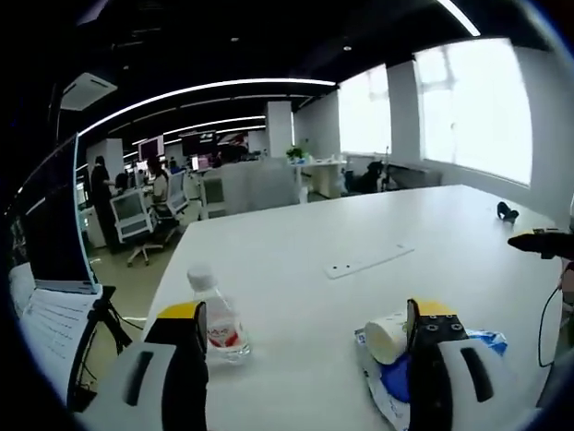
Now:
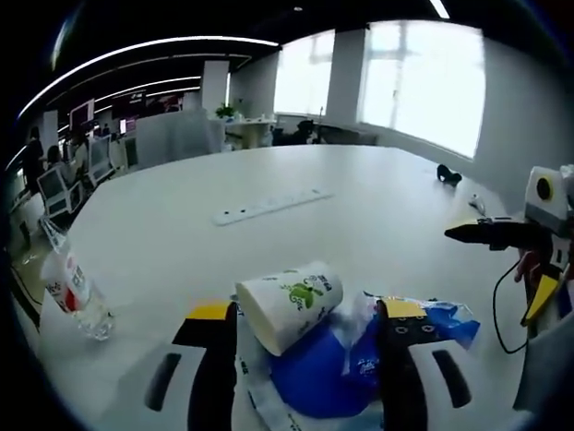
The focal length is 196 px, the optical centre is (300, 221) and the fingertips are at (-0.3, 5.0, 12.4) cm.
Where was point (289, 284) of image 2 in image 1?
[400, 322]
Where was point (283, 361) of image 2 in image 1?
[390, 368]
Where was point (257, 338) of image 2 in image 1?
[372, 355]
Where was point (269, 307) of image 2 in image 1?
[393, 335]
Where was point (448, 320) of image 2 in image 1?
[488, 343]
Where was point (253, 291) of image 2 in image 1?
[384, 326]
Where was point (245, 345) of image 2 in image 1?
[366, 360]
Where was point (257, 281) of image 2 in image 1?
[383, 320]
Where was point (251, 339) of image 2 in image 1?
[369, 356]
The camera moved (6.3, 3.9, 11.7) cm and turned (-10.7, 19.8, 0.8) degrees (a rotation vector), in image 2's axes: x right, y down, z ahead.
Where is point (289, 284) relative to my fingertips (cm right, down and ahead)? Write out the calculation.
In image 1: (400, 322)
Lens distortion: too large to triangulate
Depth ~ 15.1 cm
Right of the camera ~ -0.9 cm
Down from the camera ~ 5.1 cm
From the fingertips = (right, down, depth) - fingertips = (-0.9, 5.1, 15.1) - (-0.3, 5.0, 12.4) = (-0.6, 0.1, 2.7) cm
Between the fingers? no
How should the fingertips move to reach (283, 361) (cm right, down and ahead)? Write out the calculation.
In image 1: (390, 368)
Lens distortion: too large to triangulate
Depth ~ 14.1 cm
Right of the camera ~ -1.5 cm
Down from the camera ~ 12.4 cm
From the fingertips = (right, down, depth) - fingertips = (-1.5, 12.4, 14.1) - (-0.3, 5.0, 12.4) = (-1.2, 7.4, 1.7) cm
Between the fingers? no
